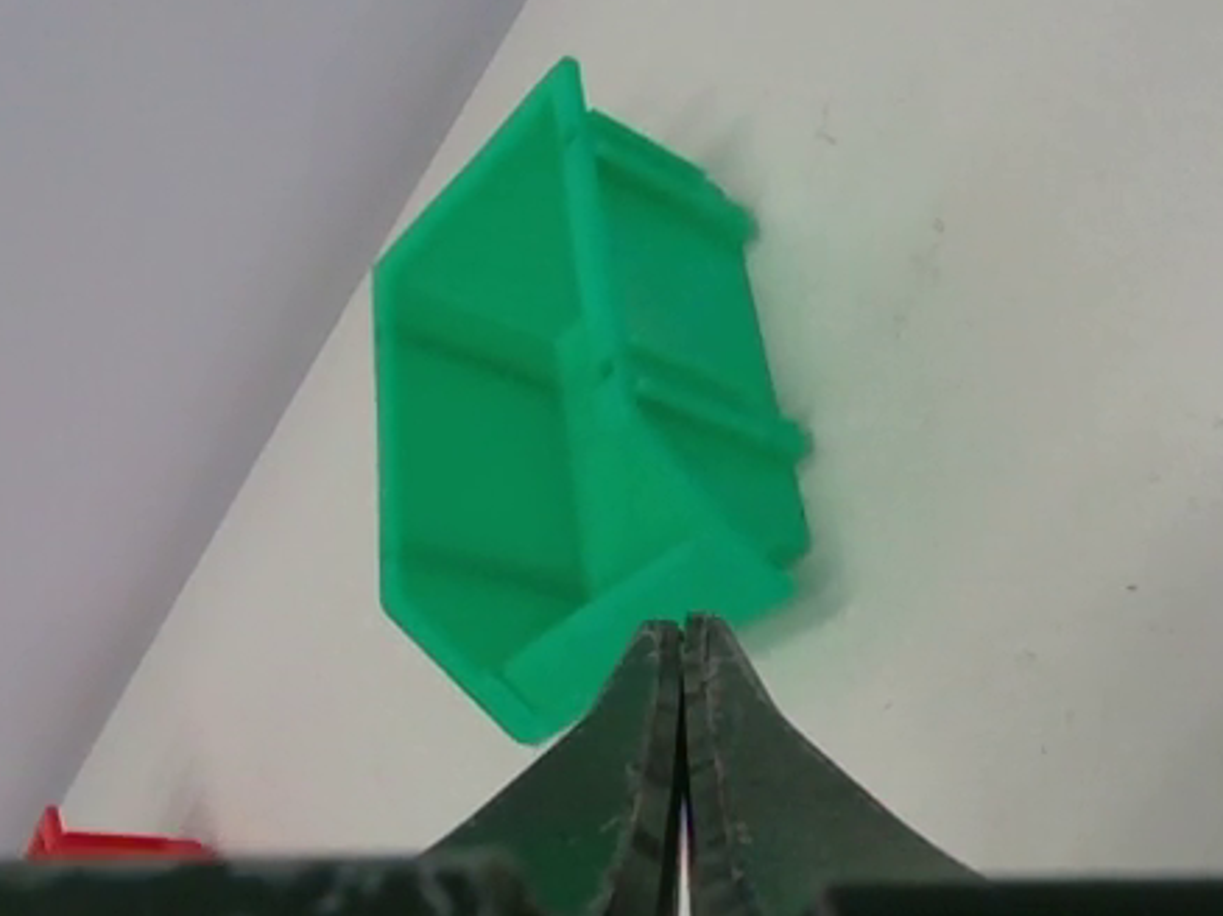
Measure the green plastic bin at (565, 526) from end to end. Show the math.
Real size ≈ 17.0 cm
Opposite edges: (399, 628), (744, 251)
Size in the image = √((744 - 399)² + (628 - 251)²) = 511 px
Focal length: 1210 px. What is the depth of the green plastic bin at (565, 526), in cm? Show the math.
Distance = focal length · real size / size in the image = 1210 · 17.0 / 511 = 40.3 cm
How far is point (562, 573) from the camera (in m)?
0.43
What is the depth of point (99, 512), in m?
0.70
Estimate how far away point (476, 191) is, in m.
0.42
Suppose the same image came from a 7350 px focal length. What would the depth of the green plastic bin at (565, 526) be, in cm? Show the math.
Distance = focal length · real size / size in the image = 7350 · 17.0 / 511 = 244.5 cm
